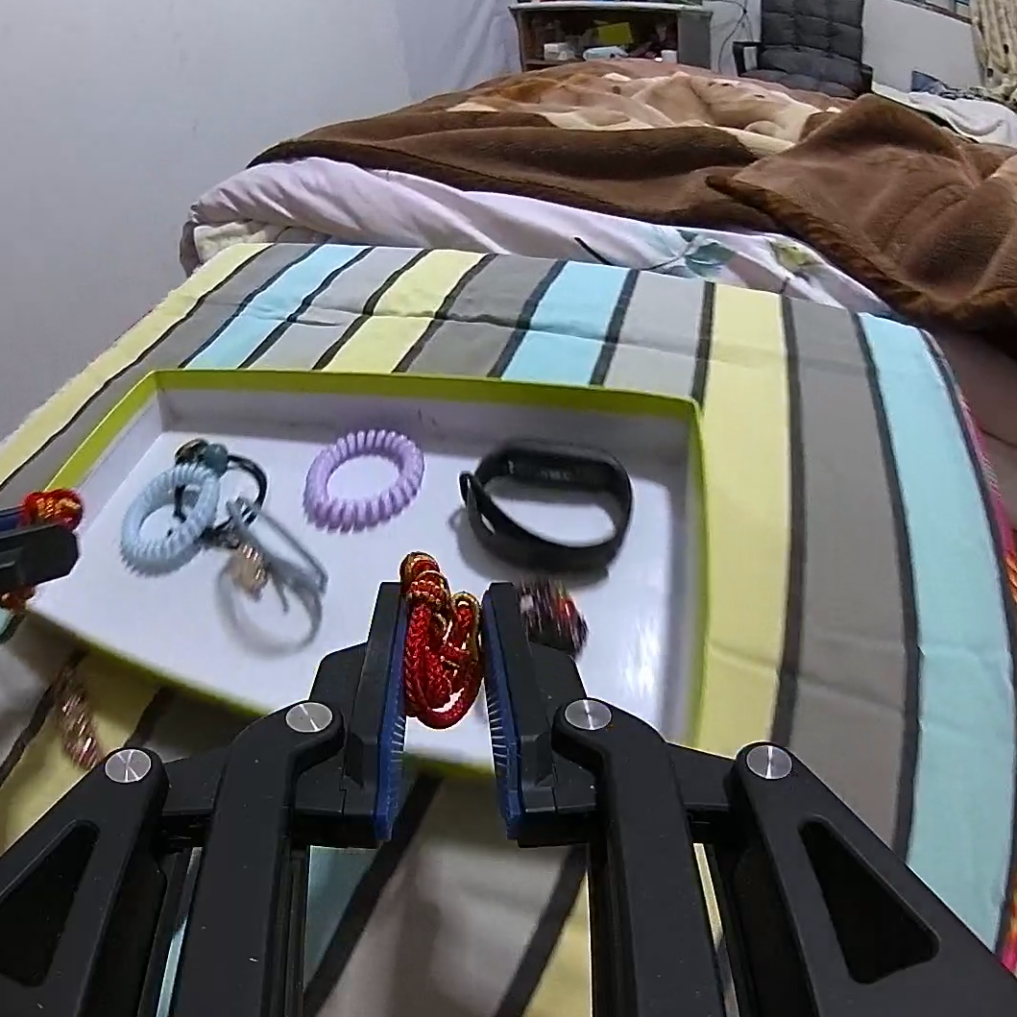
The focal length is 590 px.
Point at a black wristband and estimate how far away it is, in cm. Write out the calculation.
Position in the image: (548, 466)
Edges: (462, 496), (629, 520)
Size in the image = √((629 - 462)² + (520 - 496)²) = 169 px
Physical size ≈ 6.6 cm
Distance = focal length × physical size / size in the image = 590 × 6.6 / 169 = 23.0 cm
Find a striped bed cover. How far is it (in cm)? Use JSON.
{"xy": [868, 617], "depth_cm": 16.8}
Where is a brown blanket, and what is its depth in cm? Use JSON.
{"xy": [901, 228], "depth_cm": 40.3}
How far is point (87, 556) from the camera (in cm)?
24.4
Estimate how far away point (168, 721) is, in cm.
18.2
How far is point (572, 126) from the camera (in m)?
0.721
